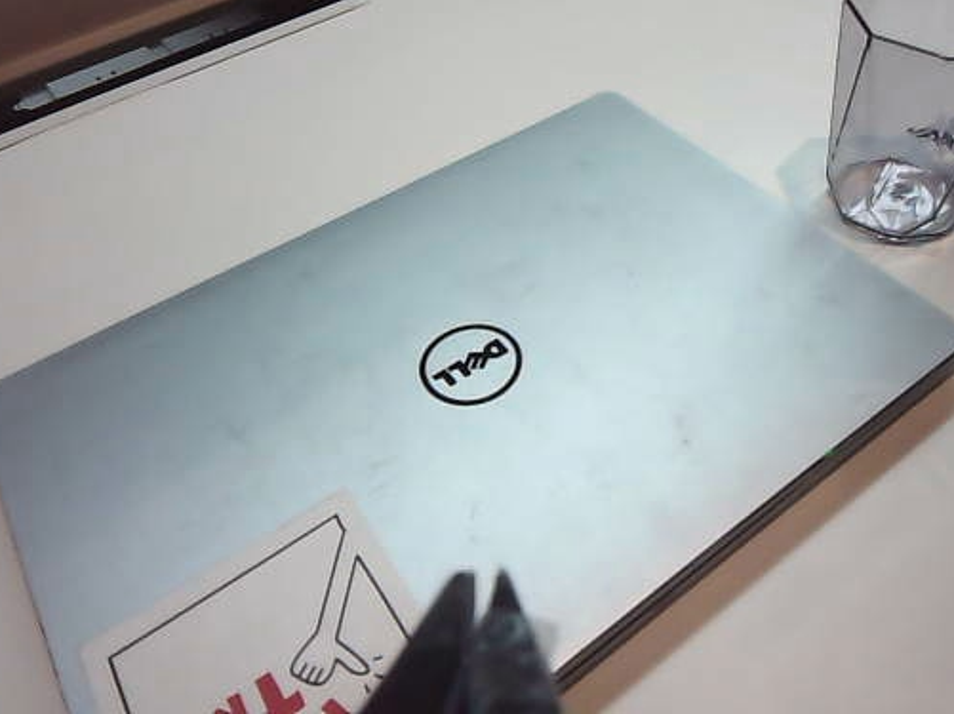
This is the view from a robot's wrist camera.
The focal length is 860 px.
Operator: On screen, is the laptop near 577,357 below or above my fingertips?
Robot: The laptop near 577,357 appears above the fingertips in the image.
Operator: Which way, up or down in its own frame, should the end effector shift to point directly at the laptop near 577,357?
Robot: To aim directly at the laptop near 577,357, the end effector must shift, in its own frame, down.
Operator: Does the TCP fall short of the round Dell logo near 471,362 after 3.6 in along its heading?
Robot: yes
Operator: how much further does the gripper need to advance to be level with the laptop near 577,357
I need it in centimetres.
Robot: 21.2 cm forward.
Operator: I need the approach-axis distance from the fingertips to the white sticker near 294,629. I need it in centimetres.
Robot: Roughly 11.3 cm.
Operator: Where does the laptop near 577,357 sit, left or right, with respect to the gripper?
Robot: Right for the laptop near 577,357.
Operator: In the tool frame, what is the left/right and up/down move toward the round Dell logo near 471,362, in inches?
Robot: It's 1.2 in left and 4.7 in down in the gripper's frame.
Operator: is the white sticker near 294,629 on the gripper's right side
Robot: no
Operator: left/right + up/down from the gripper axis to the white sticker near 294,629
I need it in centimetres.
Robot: The alignment correction needed for the white sticker near 294,629 in gripper coordinates is 7.6 cm left and 15.0 cm down.
